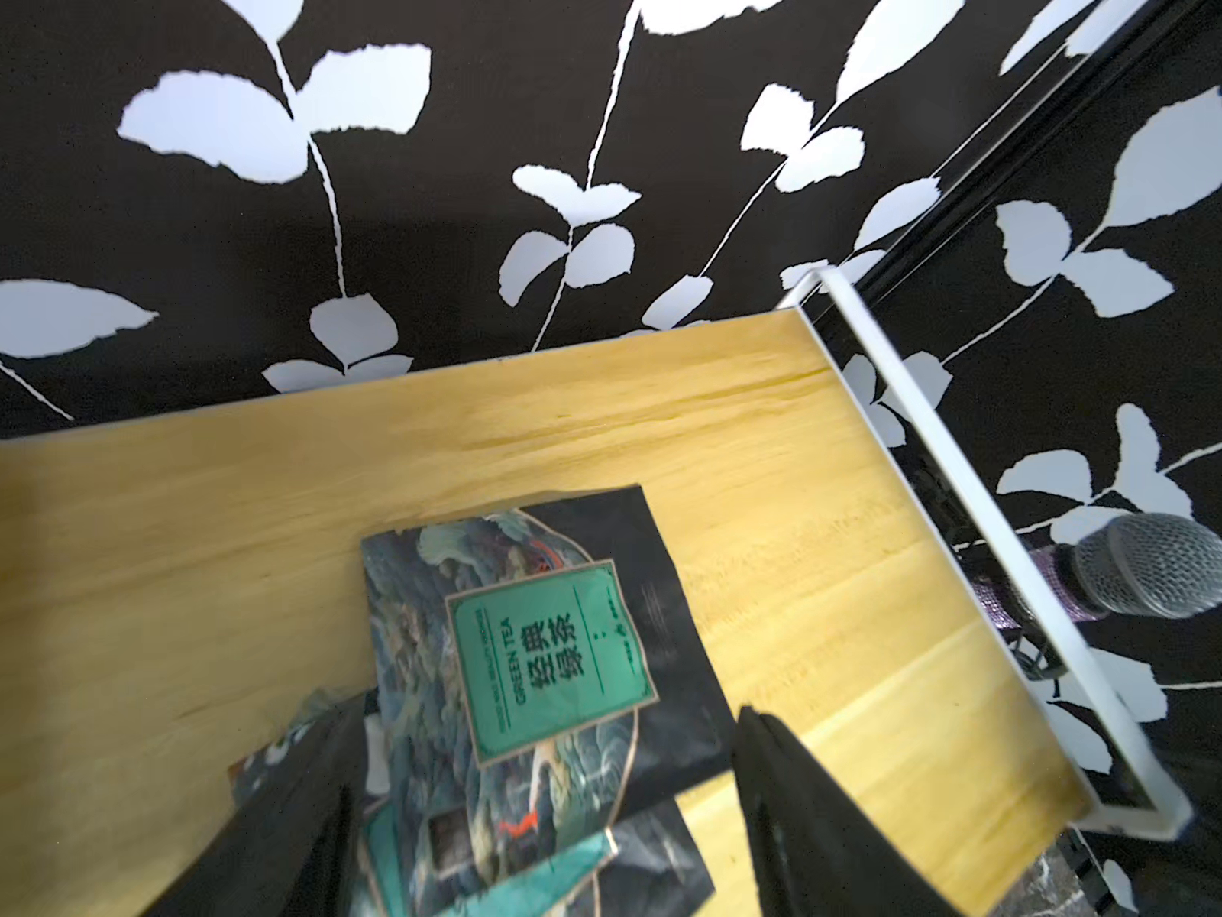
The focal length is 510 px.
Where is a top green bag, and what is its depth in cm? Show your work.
Location: (547, 659)
Edges: (385, 729), (710, 667)
Apparent span = sqrt((710 - 385)^2 + (729 - 667)^2) = 331 px
True span: about 8.7 cm
Depth = focal length * true span / apparent span = 510 * 8.7 / 331 = 13.4 cm
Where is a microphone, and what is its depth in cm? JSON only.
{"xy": [1152, 565], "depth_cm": 25.7}
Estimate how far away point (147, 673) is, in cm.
11.5
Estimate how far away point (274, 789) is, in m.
0.069
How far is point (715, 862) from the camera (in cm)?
13.1
